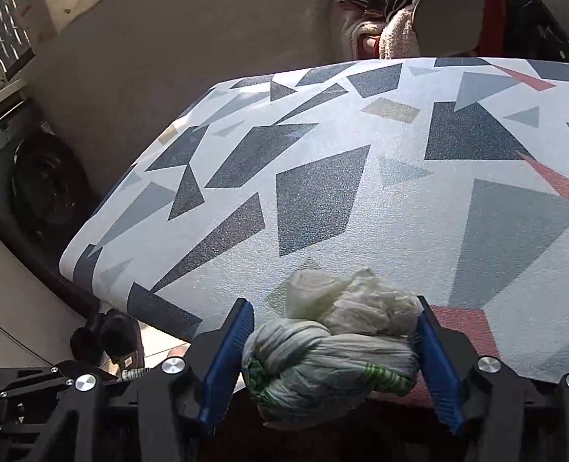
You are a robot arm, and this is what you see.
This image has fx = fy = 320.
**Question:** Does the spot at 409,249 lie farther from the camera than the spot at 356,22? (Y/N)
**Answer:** N

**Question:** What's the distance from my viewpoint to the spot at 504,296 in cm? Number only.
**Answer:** 17.0

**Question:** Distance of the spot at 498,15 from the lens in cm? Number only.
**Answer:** 64.5

